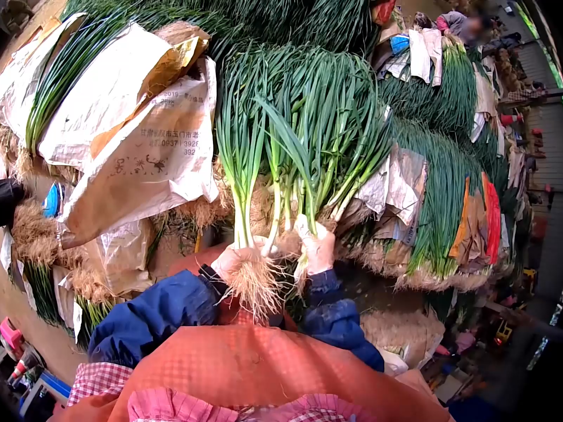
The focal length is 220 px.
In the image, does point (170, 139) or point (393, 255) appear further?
point (393, 255)

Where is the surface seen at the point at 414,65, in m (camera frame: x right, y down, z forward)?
(0.949, -0.984, 1.033)

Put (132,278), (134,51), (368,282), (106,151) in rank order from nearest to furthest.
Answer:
(106,151)
(134,51)
(132,278)
(368,282)

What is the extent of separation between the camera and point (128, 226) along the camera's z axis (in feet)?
3.171

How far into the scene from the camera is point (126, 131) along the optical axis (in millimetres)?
385

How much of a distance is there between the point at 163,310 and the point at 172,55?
63.8 cm

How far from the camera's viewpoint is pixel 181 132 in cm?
55.7

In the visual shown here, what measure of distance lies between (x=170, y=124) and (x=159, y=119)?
0.067 meters

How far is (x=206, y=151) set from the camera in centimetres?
56.9

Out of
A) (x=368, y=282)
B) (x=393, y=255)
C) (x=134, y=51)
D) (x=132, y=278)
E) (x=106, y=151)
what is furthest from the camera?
(x=368, y=282)

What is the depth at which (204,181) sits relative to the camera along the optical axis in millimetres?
584

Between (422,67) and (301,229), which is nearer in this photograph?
(301,229)

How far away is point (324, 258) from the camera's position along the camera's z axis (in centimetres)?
39.0

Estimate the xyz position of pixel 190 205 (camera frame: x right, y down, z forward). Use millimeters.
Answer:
(-275, -15, 618)

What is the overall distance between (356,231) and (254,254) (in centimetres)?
58.9

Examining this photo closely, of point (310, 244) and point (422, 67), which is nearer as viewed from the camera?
point (310, 244)

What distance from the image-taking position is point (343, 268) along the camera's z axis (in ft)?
4.725

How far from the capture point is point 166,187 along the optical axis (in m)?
0.540

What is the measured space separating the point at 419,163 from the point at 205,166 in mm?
1010

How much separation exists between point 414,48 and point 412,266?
4.897ft

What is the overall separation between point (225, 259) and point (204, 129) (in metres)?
0.401

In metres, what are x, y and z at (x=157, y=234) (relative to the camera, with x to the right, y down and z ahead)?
(-0.701, 0.145, 1.078)

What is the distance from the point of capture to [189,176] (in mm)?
580
